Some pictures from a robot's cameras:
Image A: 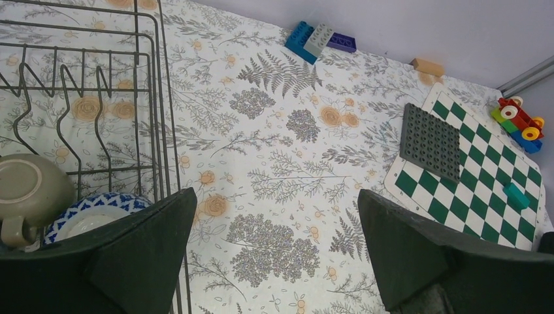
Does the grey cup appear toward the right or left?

left

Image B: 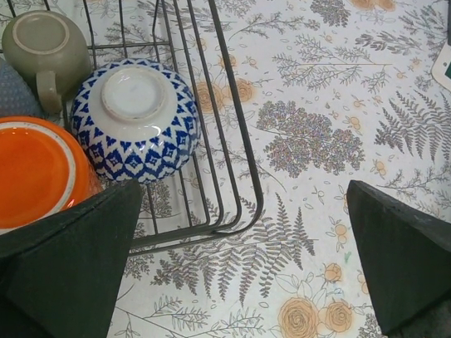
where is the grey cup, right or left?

left

